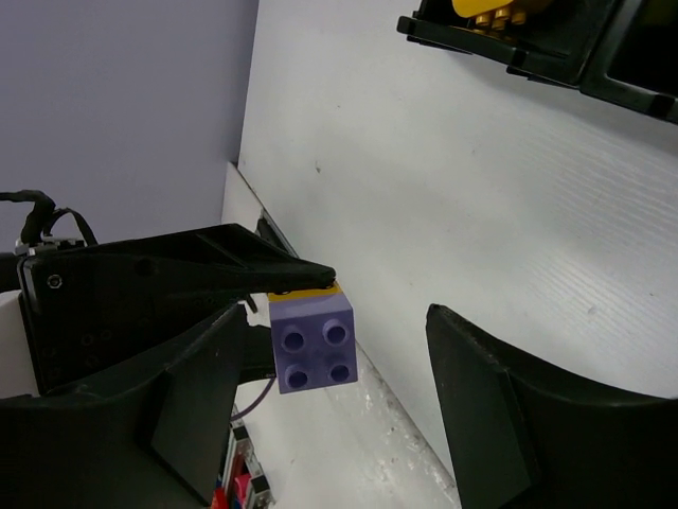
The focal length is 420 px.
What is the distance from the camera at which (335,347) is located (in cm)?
15.8

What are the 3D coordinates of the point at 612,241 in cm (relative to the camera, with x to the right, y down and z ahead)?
(16.5, -0.7, 24.6)

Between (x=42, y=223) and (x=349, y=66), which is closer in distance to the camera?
(x=42, y=223)

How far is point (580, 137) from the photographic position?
0.257 metres

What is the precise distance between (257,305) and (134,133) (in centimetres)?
37.3

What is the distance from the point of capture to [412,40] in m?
0.273

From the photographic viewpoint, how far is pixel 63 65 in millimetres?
618

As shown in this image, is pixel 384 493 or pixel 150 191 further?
pixel 150 191

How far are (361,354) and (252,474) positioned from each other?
21.93 inches

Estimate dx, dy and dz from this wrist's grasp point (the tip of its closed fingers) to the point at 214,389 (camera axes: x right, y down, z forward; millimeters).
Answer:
(-32, 16, -38)

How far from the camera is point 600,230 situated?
0.826ft

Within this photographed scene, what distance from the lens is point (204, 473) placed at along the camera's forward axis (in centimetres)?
10.4

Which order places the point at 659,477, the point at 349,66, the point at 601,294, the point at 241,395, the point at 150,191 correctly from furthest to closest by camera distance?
1. the point at 241,395
2. the point at 150,191
3. the point at 349,66
4. the point at 601,294
5. the point at 659,477

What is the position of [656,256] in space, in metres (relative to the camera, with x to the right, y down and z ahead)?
(0.177, 0.002, 0.228)

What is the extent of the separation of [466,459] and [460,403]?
13 millimetres

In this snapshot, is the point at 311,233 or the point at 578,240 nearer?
the point at 578,240

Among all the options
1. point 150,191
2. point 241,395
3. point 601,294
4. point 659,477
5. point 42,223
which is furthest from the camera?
point 241,395

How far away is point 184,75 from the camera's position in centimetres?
70.4

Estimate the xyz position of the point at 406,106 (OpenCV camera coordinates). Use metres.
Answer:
(0.066, -0.136, 0.387)

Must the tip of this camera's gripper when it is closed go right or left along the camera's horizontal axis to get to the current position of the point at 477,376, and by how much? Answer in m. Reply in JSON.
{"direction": "right", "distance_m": 0.032}

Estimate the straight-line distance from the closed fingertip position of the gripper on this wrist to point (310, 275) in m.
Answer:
0.034

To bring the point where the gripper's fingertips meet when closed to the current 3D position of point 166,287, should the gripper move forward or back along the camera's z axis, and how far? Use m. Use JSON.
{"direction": "forward", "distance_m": 0.030}

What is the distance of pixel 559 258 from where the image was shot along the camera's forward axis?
0.275 meters

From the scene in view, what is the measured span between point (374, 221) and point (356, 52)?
0.181 m

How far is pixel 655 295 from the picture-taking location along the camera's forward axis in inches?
9.06

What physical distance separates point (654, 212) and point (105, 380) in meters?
0.269

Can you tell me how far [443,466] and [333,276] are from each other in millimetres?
299
